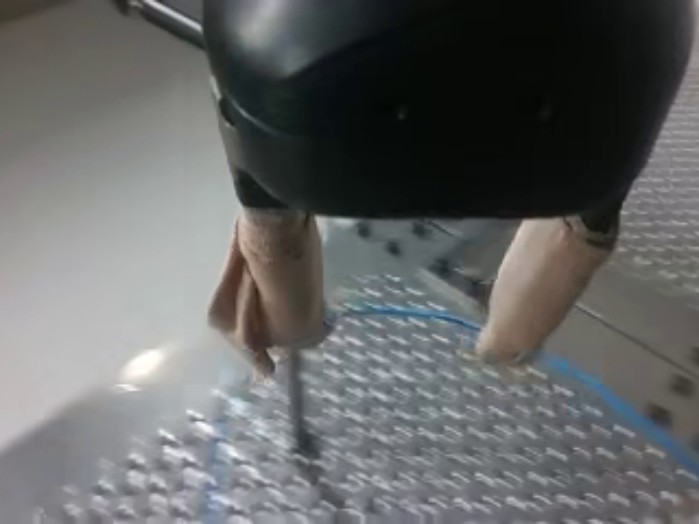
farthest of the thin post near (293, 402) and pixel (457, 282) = pixel (457, 282)
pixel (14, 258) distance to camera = 0.478 m
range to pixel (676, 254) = 0.484 m
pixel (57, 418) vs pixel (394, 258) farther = pixel (394, 258)
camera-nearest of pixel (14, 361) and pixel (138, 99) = pixel (14, 361)
